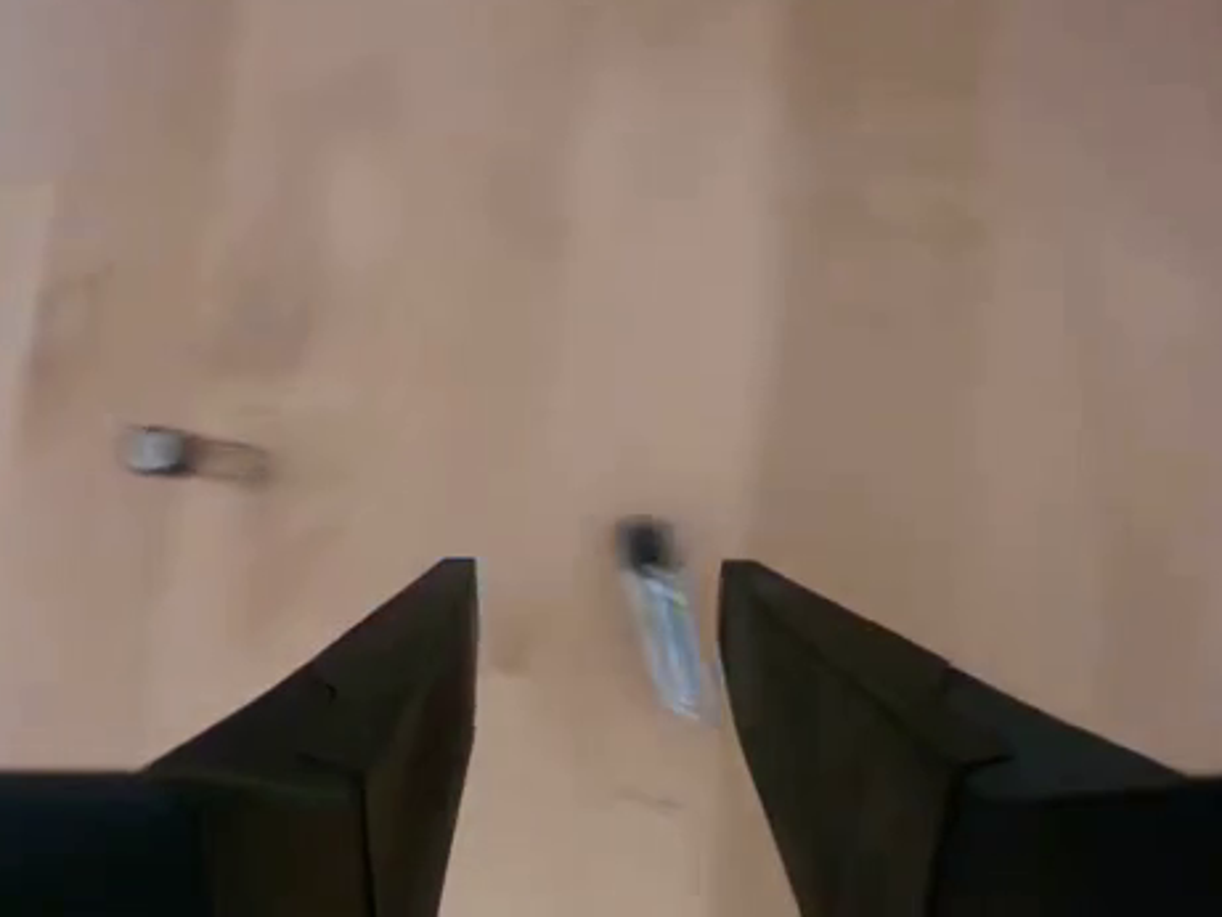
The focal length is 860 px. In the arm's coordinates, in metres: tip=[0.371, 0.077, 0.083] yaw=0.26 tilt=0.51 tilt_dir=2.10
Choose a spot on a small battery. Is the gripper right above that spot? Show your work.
Small battery: pixel (661, 621)
Going straight down, the gripper lands at: (639, 587)
Offset right in the picture: about 0.005 m
Offset up in the picture: about -0.008 m
Picture right, in the arm's axes = (cos(yaw), sin(yaw)) = (cos(0.26), sin(0.26)) = (0.966, 0.257)
Picture up, in the arm's axes = (-sin(yaw), cos(yaw)) = (-0.257, 0.966)
Move = offset right * picture right + offset up * picture up = 0.005 * (0.966, 0.257) + (-0.008) * (-0.257, 0.966) = (0.007, -0.006) m
New position = tip + move = (0.371, 0.077) + (0.007, -0.006) = (0.378, 0.071) m
Distance to move = sqrt(0.007^2 + (-0.006)^2) = 0.009 m
Lined up (within 0.02 m)? 0.009 < 0.02, so yes
